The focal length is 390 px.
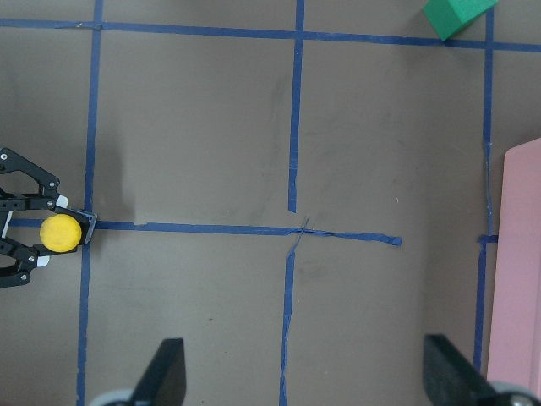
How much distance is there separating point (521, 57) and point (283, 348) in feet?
1.513

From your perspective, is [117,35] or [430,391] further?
[117,35]

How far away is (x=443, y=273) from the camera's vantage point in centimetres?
48.1

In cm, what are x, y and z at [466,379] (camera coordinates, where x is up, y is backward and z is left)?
(-5.1, -11.4, -5.7)

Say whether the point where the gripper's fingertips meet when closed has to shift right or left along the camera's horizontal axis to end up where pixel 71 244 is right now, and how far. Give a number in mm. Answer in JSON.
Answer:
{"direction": "left", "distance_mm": 213}

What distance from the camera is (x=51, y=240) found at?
0.386m

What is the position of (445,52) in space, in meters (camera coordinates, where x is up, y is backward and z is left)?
(0.185, -0.477, -0.211)

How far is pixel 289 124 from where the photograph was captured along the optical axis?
472 mm

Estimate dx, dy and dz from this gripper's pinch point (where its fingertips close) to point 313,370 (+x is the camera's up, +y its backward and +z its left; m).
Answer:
(-0.145, -0.317, -0.038)

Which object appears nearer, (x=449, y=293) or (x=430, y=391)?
(x=430, y=391)

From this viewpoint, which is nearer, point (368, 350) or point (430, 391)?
point (430, 391)

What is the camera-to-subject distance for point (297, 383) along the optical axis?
477 mm

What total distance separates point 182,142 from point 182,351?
357 millimetres

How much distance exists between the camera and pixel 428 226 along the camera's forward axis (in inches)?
18.86

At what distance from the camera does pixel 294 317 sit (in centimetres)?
47.6

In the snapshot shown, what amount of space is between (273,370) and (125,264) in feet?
0.720

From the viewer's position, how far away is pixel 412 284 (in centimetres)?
48.0

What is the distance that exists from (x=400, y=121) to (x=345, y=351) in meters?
0.288

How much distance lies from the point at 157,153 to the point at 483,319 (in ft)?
1.460

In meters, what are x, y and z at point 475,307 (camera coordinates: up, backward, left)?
(-0.127, -0.482, -0.251)

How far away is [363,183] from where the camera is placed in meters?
0.476

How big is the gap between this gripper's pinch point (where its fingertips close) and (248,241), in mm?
315

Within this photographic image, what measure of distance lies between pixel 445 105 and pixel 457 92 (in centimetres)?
2.2

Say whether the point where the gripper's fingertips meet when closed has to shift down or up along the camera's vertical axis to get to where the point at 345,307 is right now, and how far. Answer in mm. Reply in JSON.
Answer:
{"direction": "down", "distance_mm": 68}

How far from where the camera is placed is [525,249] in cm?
42.3
